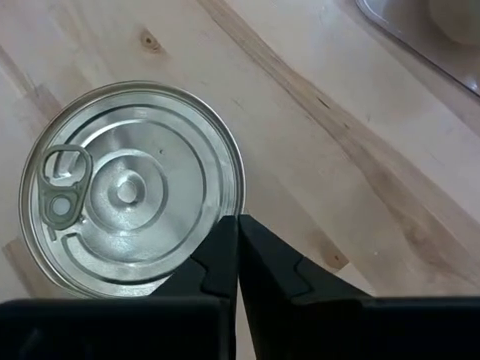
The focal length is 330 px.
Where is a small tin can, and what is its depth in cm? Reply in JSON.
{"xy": [131, 185], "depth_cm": 12.9}
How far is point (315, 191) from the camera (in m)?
0.16
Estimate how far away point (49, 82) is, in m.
0.18
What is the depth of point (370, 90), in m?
0.17
